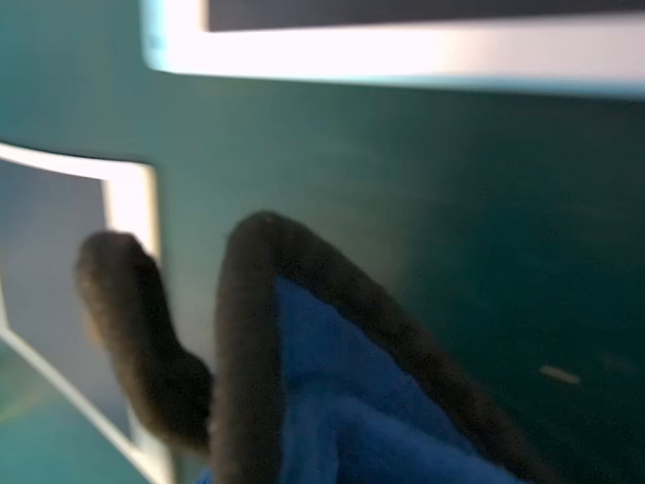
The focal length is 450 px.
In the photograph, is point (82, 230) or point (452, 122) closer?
point (452, 122)

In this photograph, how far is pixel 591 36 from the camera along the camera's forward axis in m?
0.09

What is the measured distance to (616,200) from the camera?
0.299 feet

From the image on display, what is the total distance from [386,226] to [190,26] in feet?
0.30

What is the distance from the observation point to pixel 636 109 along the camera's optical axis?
8.6cm

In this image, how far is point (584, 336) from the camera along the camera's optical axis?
0.324ft

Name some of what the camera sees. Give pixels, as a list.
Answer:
- cloth (385, 482)

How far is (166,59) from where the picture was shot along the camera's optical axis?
15.5 cm

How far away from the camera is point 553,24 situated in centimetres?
8.9

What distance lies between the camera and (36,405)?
1.119 ft

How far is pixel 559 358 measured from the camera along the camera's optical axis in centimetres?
10.3

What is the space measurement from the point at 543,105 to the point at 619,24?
1.6 centimetres

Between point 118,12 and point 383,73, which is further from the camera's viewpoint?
point 118,12

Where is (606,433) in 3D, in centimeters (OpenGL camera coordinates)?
(5.7, -3.6, -10.0)

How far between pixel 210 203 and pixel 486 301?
9.6cm

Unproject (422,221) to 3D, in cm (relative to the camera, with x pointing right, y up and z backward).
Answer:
(2.4, 0.5, -11.4)

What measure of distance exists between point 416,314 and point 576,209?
4.2 centimetres
